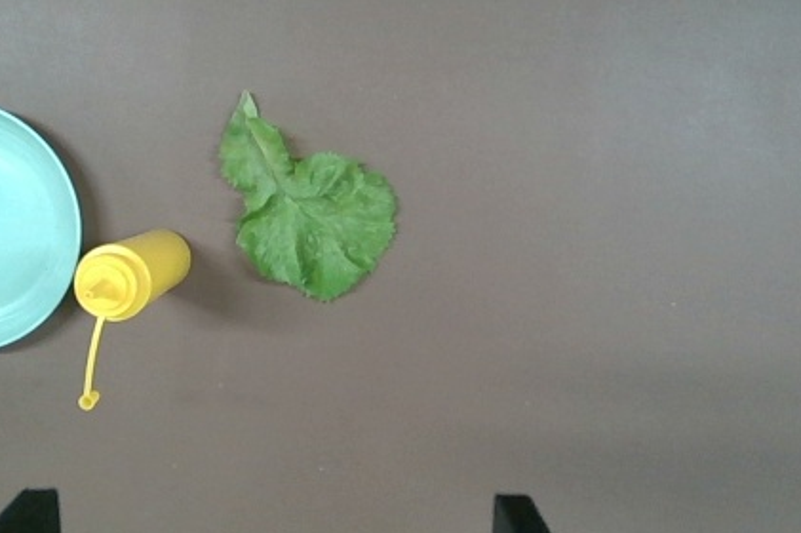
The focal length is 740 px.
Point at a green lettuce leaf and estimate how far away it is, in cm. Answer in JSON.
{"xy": [316, 225], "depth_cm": 57.4}
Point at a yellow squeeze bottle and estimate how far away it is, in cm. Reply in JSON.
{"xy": [130, 273], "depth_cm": 44.1}
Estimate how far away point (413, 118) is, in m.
0.57
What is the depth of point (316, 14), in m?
0.56
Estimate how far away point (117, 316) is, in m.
0.45
